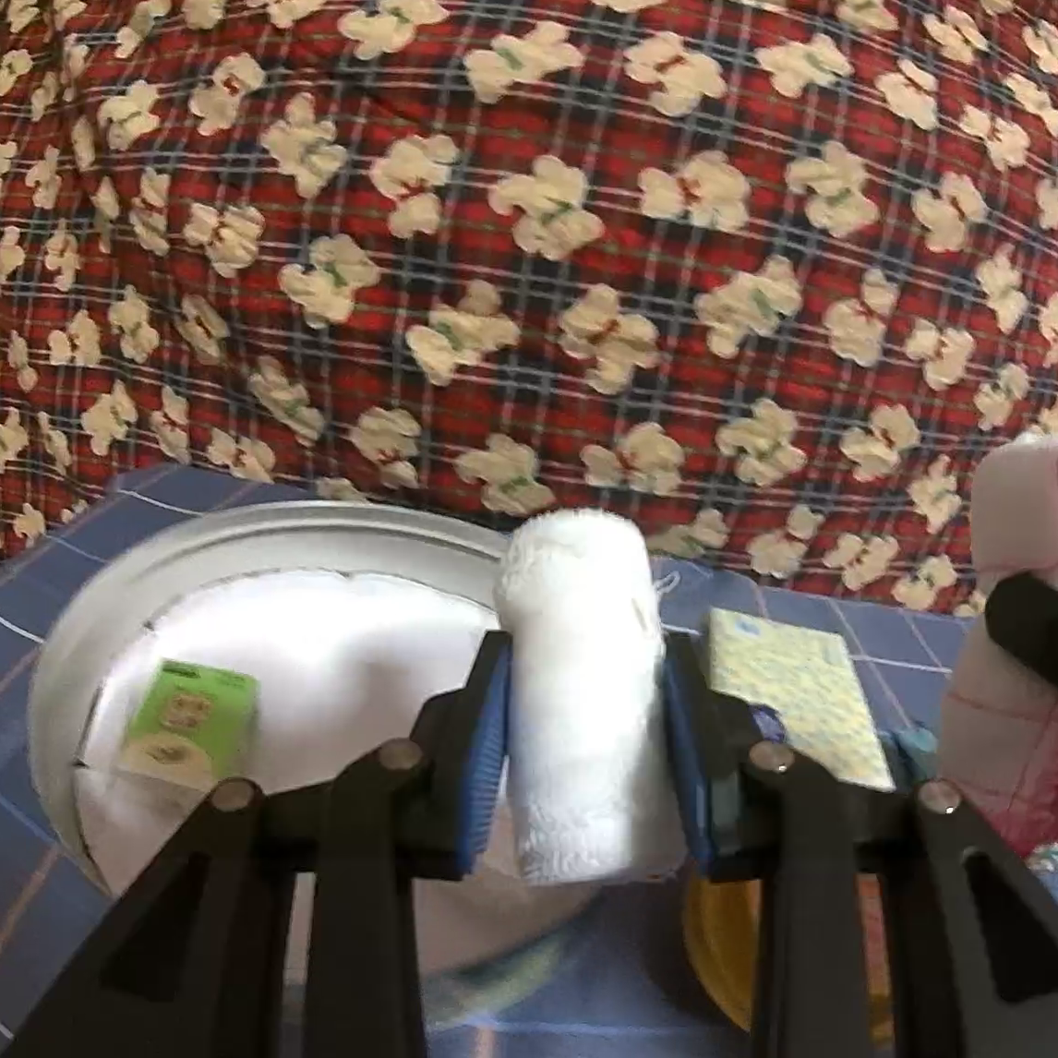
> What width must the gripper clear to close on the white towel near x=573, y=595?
2.9 cm
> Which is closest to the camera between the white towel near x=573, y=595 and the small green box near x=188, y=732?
the white towel
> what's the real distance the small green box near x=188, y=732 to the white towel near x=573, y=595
18.1 cm
